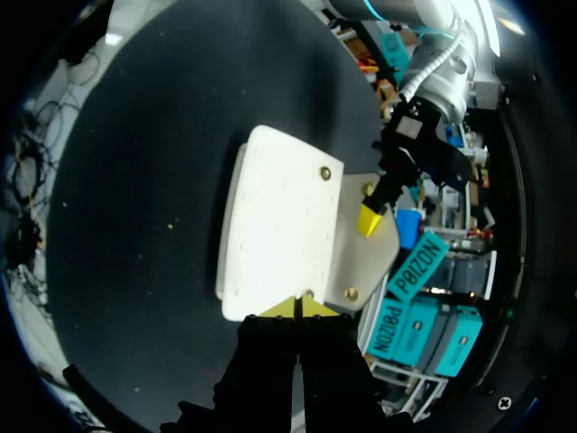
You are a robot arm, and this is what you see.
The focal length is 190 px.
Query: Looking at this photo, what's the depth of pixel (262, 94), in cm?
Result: 22.7 cm.
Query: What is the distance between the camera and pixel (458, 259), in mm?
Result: 885 mm.
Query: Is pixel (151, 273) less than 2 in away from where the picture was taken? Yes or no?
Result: No.
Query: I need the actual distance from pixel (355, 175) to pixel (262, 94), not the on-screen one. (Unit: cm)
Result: 18.1 cm.
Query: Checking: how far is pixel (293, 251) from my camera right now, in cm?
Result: 20.2 cm.
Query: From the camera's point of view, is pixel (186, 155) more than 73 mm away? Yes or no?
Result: Yes.
